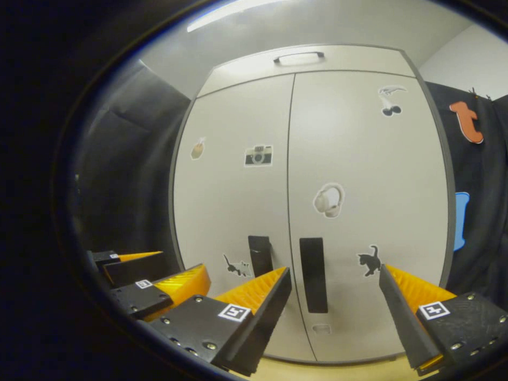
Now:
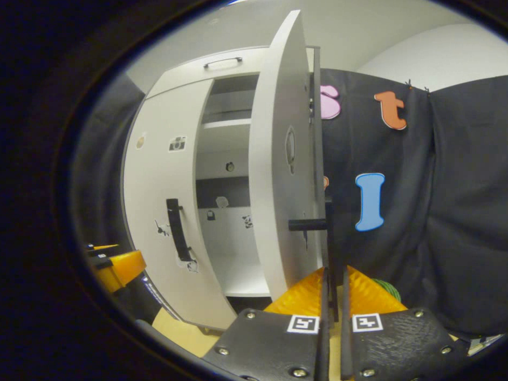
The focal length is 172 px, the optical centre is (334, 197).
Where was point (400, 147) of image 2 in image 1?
[481, 162]
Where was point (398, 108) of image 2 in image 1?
[473, 120]
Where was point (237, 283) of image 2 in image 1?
hidden
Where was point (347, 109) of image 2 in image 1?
hidden
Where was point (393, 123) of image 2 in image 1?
[472, 137]
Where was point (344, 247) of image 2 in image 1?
hidden
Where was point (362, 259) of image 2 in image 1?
hidden
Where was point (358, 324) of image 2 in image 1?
on the gripper
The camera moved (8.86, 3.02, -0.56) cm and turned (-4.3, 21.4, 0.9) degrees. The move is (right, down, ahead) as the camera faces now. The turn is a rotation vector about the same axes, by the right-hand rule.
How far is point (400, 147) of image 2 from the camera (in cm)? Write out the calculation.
Same point in image 1: (481, 162)
Lens distortion: too large to triangulate
Depth ≈ 67.3 cm
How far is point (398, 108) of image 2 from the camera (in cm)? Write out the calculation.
Same point in image 1: (473, 120)
Lens distortion: too large to triangulate
Depth ≈ 64.2 cm
